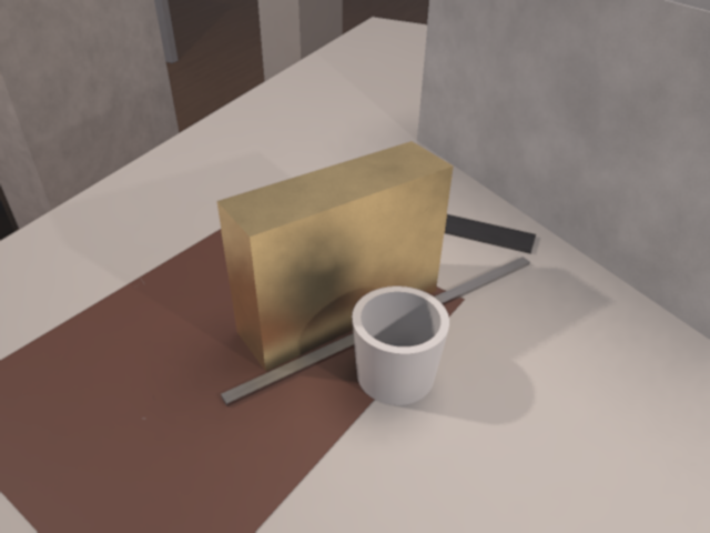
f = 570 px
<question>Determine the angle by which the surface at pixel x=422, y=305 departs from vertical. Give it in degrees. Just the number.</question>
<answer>4</answer>
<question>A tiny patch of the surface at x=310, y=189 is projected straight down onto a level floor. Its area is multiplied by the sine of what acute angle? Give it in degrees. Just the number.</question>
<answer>90</answer>
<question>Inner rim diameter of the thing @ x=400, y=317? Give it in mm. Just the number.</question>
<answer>47</answer>
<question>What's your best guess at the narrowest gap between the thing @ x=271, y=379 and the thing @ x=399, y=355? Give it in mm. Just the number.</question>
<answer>9</answer>
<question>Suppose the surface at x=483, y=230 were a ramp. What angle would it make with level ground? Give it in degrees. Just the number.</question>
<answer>0</answer>
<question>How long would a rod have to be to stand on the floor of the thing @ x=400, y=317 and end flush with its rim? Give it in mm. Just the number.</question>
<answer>43</answer>
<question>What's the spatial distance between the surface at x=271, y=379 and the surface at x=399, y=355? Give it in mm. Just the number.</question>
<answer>89</answer>
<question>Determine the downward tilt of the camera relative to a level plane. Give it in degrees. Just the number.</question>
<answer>38</answer>
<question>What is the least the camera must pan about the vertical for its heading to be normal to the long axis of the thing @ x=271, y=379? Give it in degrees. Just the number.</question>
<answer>33</answer>
